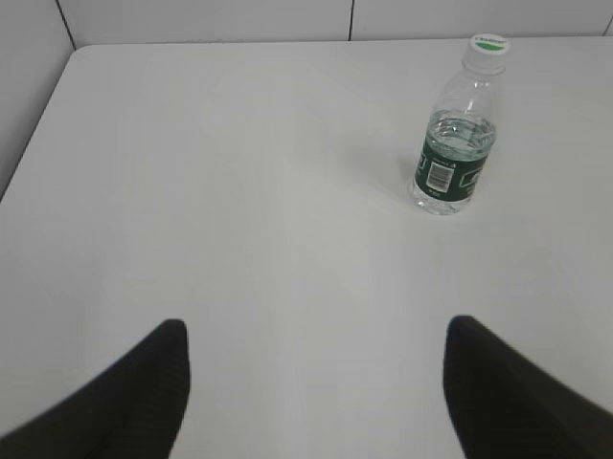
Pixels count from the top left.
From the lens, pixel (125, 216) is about 47.7 centimeters away.
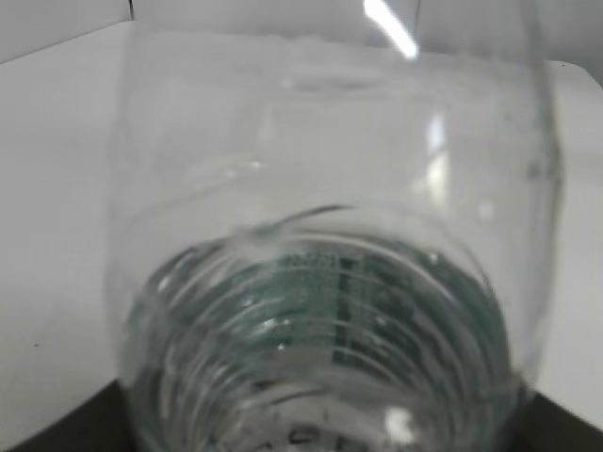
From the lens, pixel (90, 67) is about 43.4 centimeters away.
